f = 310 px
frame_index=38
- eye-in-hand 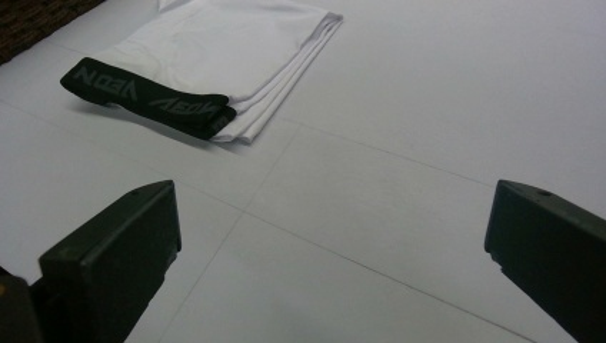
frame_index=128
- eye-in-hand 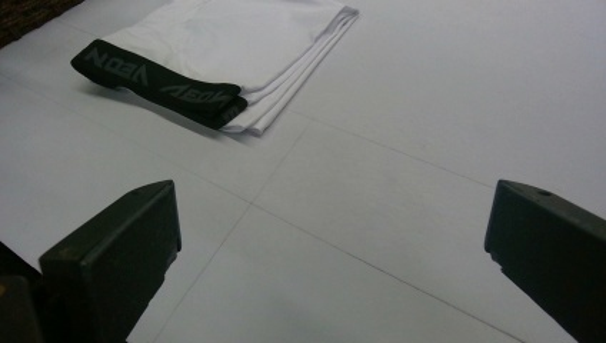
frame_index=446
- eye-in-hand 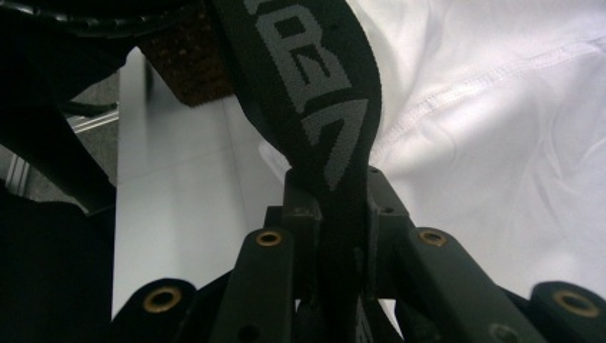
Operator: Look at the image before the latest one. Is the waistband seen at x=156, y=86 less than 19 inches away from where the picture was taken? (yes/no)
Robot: yes
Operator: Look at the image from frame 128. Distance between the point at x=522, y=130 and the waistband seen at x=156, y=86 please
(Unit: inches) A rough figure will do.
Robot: approx. 12 inches
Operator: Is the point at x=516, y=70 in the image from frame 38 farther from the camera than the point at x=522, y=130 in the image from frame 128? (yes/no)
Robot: yes
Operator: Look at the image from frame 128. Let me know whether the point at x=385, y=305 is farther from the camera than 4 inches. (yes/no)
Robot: yes
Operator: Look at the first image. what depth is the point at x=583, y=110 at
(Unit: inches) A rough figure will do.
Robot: approx. 10 inches
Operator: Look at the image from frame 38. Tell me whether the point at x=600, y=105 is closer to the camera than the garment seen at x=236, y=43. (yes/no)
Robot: yes
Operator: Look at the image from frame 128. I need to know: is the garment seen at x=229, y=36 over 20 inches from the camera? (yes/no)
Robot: no
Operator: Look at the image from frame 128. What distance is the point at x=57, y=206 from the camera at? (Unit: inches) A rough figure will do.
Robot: approx. 9 inches
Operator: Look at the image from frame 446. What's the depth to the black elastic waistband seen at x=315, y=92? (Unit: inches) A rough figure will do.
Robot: approx. 3 inches
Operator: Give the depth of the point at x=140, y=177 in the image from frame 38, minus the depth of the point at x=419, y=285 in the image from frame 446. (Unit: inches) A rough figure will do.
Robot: 7 inches
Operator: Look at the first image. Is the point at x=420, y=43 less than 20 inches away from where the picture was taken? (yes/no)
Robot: yes
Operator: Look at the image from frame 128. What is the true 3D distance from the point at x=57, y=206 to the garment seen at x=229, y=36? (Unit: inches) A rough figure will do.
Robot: approx. 9 inches
